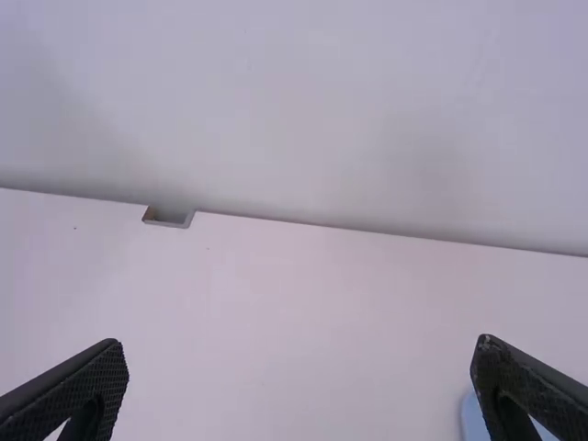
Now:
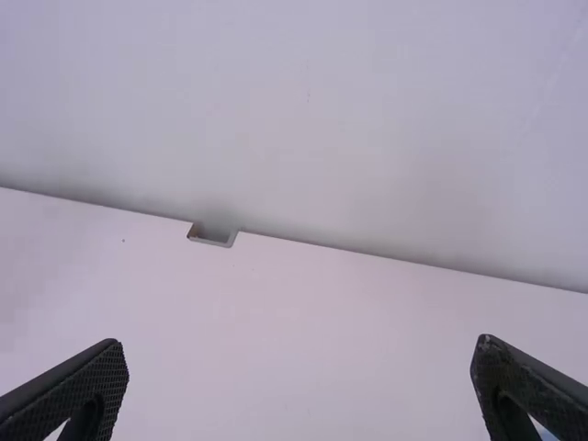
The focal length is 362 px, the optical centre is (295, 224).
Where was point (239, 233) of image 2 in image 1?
[196, 213]
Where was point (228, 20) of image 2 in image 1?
out of view
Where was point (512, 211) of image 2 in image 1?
[463, 173]
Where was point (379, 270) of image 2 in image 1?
[338, 241]
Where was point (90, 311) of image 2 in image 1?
[40, 303]
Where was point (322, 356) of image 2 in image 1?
[282, 330]
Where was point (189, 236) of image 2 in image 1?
[144, 219]
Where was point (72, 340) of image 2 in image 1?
[21, 333]
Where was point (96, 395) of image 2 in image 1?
on the gripper
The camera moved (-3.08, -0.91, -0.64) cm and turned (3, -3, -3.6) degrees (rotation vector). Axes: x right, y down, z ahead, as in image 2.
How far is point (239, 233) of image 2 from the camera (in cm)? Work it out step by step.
In image 1: (196, 213)
Lens distortion: small
Corrected for the turn = (196, 213) rotated by (-3, 3, 3.6) degrees = (216, 226)
Shift in x = 216 − 239 = -23 px
Pixels from centre = 216 − 295 = -79 px
Depth = (focal length × move right − pixels from centre × move ahead) / shift = (362 × (-3.08) − (-79) × (-0.64)) / (-23) = (-1114.96 − 50.56) / (-23) = -1165.52 / (-23) = 50.7 cm
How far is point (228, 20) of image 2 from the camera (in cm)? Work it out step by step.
In image 1: out of view, so can't triangulate
Depth ≈ 32.3 cm
